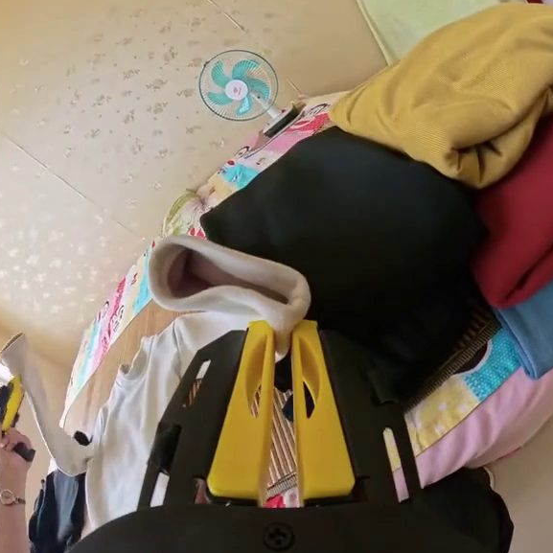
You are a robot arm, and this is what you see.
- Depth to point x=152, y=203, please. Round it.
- 1.7 meters
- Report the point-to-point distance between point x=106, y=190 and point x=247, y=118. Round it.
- 1.0 meters
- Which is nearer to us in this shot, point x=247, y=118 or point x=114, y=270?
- Point x=247, y=118
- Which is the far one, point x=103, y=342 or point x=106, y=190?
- Point x=106, y=190
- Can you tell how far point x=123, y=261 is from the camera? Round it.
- 1.8 meters
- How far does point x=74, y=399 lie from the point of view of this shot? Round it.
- 1.2 meters
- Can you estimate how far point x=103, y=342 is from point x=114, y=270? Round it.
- 0.7 meters
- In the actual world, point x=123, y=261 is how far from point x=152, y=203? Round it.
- 0.5 meters
